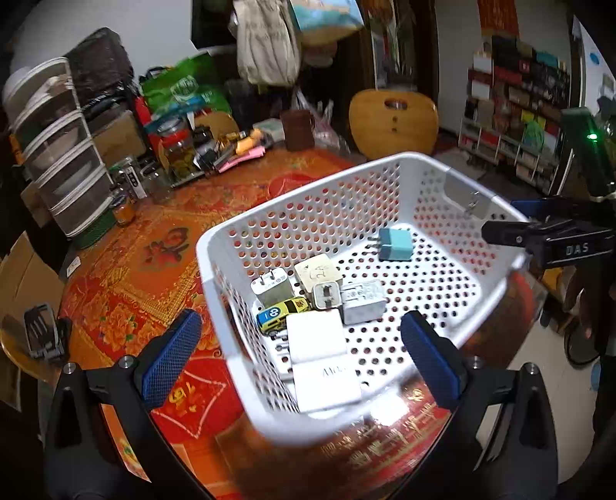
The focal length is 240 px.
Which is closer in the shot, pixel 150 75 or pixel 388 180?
pixel 388 180

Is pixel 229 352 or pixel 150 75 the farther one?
pixel 150 75

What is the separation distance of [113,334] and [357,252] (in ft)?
1.585

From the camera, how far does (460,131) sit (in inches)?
89.51

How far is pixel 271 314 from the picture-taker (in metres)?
0.289

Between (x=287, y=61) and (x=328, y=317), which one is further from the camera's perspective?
(x=287, y=61)

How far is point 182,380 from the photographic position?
26.8cm

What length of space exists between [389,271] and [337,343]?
5.95 inches

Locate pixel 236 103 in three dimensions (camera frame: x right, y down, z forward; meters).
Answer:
(-0.371, -0.807, 1.171)

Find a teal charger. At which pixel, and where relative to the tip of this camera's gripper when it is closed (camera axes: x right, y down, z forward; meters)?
(393,245), offset (0.137, -0.032, 0.204)

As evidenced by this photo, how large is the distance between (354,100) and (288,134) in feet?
1.969

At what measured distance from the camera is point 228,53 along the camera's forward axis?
1.093 metres

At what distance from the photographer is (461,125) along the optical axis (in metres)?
2.253

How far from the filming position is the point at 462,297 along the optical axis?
0.900ft

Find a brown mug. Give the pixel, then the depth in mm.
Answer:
(296,128), 670 mm

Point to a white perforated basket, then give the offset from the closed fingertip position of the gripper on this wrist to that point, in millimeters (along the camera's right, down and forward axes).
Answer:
(216, 246), offset (-95, -31, 125)

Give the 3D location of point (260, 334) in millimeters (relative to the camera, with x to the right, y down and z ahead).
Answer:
(-51, 115, 282)

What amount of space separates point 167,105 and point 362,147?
1.054m

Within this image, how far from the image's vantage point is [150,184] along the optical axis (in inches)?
23.46

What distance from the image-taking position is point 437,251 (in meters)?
0.342
